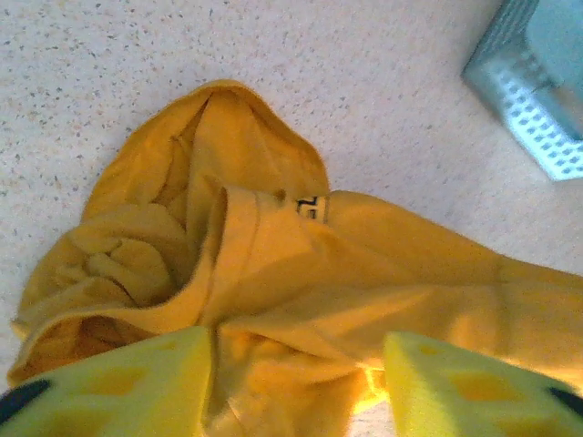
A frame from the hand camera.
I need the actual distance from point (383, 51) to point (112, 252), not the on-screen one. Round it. about 0.32 meters
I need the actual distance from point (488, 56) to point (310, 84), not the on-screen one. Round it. about 0.20 meters
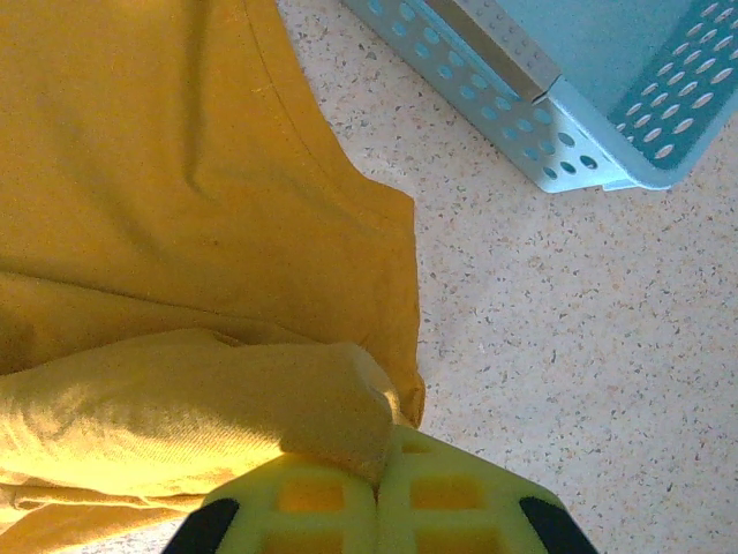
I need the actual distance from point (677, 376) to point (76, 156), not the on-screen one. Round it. about 0.35 meters
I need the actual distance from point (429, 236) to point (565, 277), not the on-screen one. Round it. about 0.09 meters
